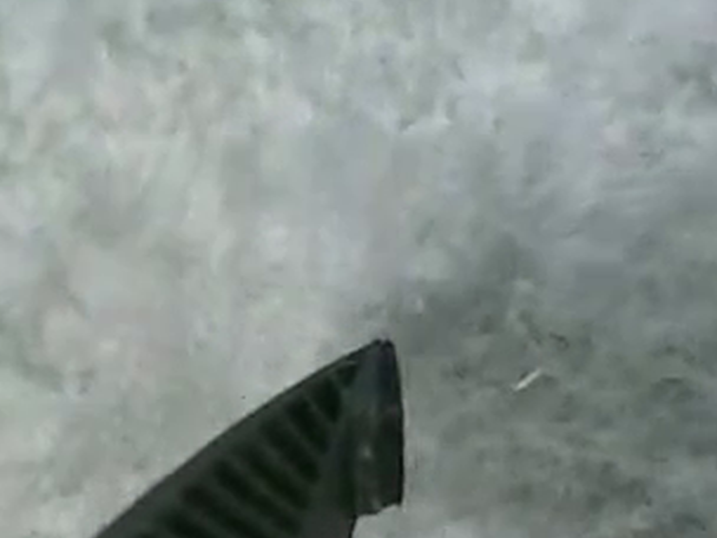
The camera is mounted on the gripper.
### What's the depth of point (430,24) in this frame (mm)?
118 millimeters

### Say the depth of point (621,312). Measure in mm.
123 millimeters

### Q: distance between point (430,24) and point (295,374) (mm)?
44 millimeters

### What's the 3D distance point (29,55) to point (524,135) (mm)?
56 millimeters

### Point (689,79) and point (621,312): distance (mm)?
28 millimeters

